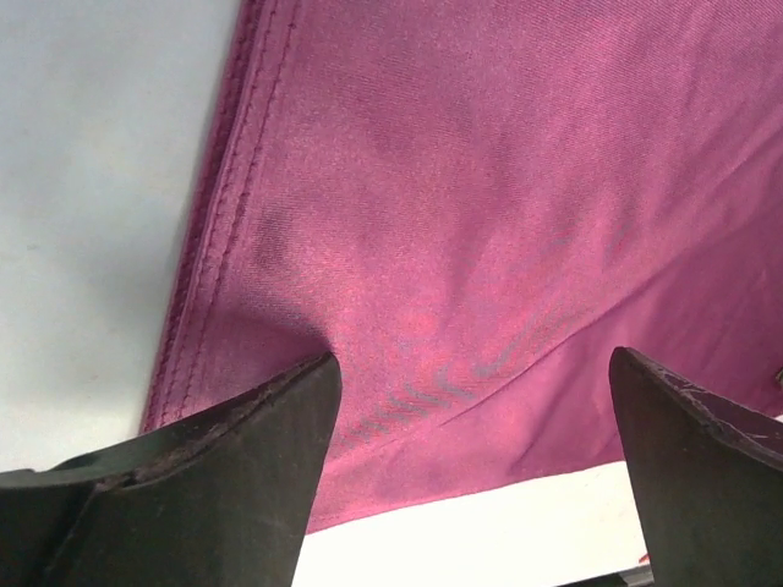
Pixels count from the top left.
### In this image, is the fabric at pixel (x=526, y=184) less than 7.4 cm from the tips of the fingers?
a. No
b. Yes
b. Yes

